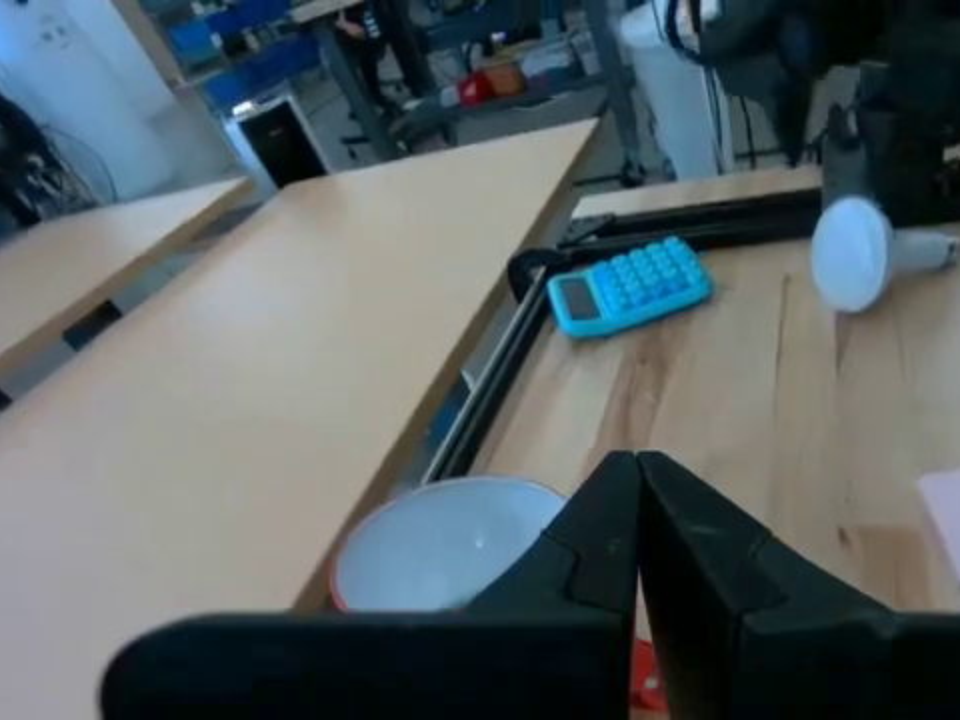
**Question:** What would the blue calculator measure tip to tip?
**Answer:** 15.5 centimeters

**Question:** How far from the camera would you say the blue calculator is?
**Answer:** 63.8 centimeters

